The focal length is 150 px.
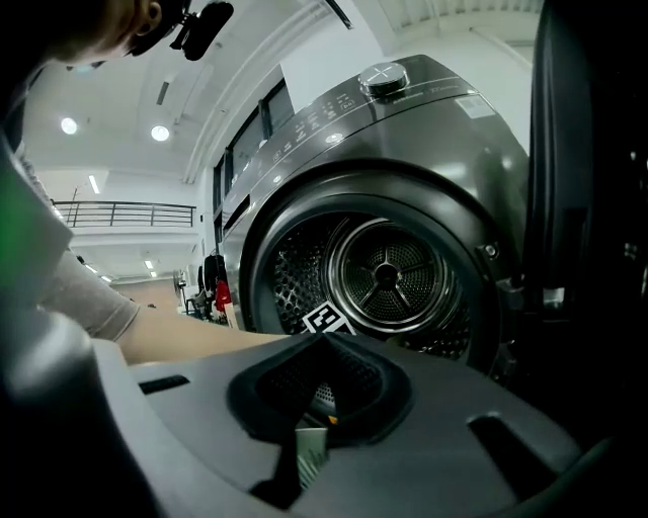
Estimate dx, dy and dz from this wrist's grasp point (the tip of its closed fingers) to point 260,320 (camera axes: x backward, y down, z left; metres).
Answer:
(-0.208, 0.090, 0.134)

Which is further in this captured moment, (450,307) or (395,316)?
(395,316)

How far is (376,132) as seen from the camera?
139 mm

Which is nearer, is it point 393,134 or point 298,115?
point 393,134

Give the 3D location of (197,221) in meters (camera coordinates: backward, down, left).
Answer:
(-3.950, -1.122, 3.949)

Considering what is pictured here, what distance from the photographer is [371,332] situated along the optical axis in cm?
60.4

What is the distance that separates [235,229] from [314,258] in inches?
15.78

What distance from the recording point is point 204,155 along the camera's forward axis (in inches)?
137.63

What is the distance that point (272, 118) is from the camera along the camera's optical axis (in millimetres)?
2341

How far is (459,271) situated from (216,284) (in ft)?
11.20

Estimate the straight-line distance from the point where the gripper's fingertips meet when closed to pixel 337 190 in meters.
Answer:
0.16

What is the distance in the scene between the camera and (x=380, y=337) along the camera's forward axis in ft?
1.89

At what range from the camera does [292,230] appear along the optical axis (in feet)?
0.80

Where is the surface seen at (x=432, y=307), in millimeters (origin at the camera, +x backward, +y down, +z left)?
(-483, 189, -409)

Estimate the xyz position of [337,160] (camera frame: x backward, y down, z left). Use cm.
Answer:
(-16.5, -11.6, -1.7)

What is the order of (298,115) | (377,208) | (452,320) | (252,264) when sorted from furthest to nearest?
(452,320)
(252,264)
(298,115)
(377,208)

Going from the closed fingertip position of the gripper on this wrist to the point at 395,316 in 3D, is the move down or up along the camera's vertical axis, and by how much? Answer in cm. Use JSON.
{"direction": "down", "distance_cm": 19.8}

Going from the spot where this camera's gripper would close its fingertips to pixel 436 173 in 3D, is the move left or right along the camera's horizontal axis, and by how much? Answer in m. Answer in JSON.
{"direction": "right", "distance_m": 0.114}

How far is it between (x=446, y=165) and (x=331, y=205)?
13.8 cm

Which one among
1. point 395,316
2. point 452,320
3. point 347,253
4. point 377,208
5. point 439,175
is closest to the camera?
point 439,175

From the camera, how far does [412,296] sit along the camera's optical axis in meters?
0.55

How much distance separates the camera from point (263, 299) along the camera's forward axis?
1.060ft

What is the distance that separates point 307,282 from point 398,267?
38.1 centimetres

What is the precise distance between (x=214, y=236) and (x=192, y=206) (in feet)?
6.53

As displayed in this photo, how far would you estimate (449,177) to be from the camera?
10.8cm

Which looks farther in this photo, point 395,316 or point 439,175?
point 395,316

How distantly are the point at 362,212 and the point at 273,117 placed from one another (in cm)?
361.3
